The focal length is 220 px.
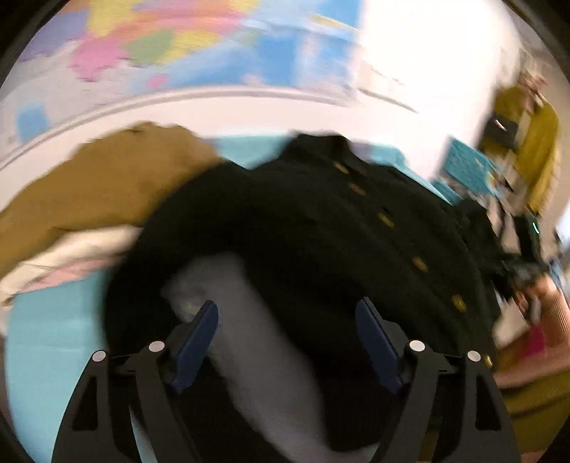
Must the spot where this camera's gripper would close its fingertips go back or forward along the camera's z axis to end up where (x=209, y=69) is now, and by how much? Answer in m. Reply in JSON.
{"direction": "forward", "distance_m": 0.219}

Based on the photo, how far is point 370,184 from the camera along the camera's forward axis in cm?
38.0

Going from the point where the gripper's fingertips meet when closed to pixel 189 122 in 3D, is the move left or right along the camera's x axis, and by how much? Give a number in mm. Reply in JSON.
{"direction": "left", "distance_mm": 211}

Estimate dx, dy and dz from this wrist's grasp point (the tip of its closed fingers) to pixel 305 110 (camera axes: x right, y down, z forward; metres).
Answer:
(0.050, -0.376, 0.351)

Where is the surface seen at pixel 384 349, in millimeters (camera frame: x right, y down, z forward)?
(39, 42, 74)

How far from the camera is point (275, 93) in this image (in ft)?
1.402

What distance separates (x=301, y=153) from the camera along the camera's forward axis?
1.347 ft

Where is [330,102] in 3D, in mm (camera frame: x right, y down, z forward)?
(120, -382, 491)

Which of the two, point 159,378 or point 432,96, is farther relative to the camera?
point 432,96

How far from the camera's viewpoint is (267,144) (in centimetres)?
46.1

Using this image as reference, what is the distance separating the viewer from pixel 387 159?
2.012 ft

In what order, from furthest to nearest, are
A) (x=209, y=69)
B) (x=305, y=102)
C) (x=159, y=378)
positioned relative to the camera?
1. (x=305, y=102)
2. (x=209, y=69)
3. (x=159, y=378)

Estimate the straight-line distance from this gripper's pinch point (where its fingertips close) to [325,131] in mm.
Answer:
542

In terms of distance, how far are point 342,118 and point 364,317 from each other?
23.49 inches

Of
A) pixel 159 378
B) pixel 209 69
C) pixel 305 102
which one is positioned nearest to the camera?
pixel 159 378

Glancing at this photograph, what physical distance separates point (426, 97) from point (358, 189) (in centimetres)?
57.8

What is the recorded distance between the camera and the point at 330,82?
44.7 centimetres

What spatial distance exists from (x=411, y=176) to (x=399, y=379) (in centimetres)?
61.1

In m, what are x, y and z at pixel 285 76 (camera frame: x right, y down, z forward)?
(-0.001, -0.407, 0.414)

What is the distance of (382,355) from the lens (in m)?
0.075

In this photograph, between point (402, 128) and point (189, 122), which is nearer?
point (189, 122)

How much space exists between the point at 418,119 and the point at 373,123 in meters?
0.217

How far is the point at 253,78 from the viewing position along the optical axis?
39.6 centimetres

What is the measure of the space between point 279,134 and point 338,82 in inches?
8.95

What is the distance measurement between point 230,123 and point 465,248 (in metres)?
0.520

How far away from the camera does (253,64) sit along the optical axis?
373mm

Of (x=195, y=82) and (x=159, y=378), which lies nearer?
(x=159, y=378)
